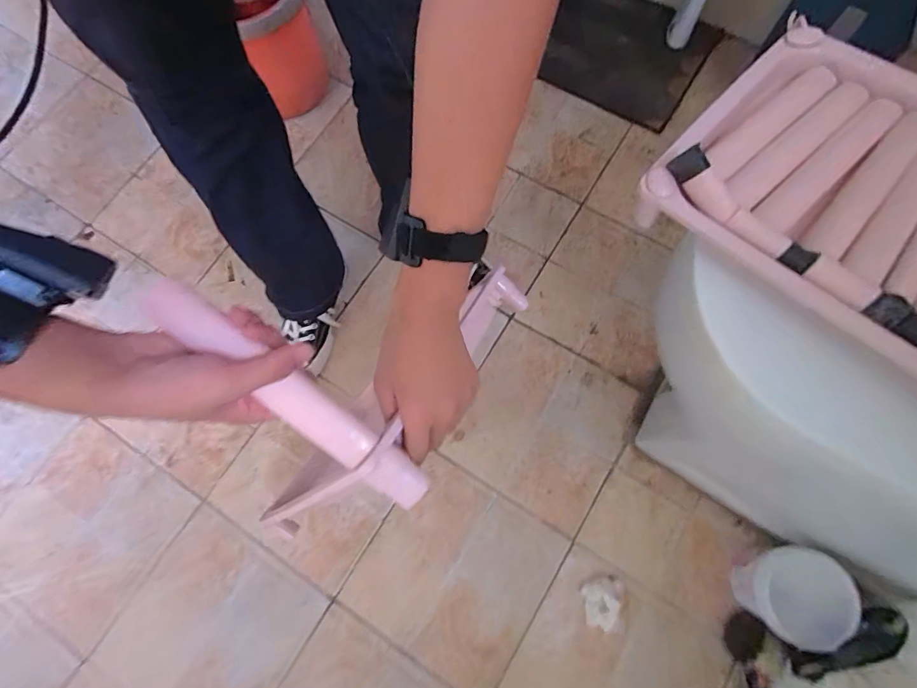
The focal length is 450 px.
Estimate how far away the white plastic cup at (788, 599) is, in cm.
67.6
